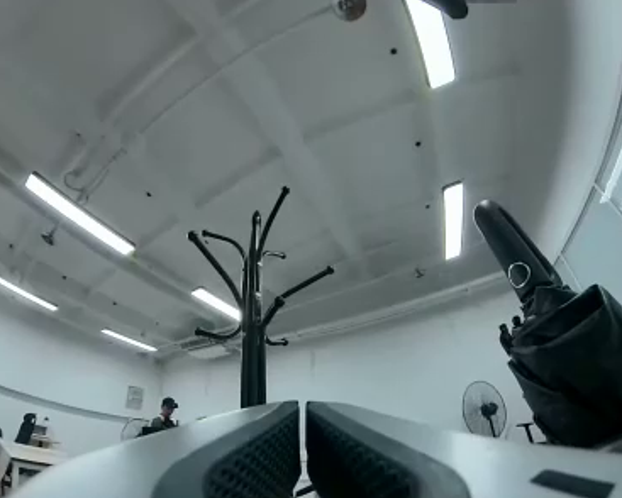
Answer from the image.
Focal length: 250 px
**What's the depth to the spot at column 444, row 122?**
Approximately 270.4 centimetres.

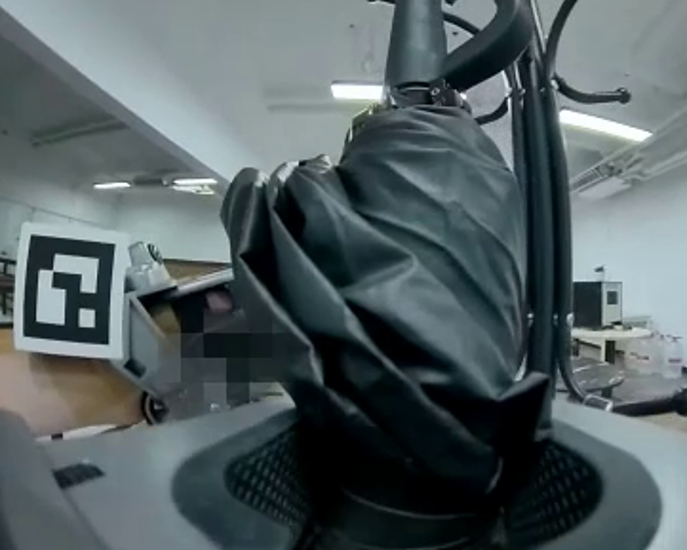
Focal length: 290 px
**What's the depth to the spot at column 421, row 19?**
Approximately 9.8 centimetres.

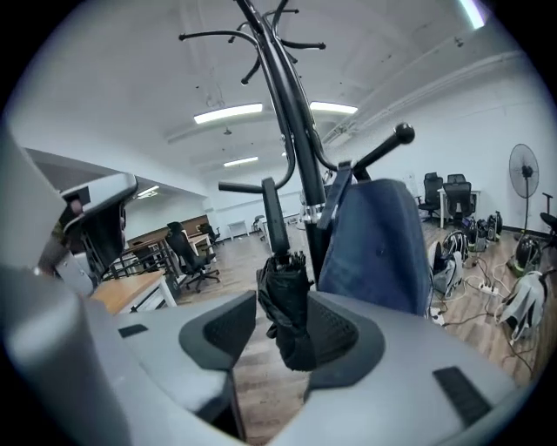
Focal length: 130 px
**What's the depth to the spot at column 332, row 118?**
Approximately 346.8 centimetres.

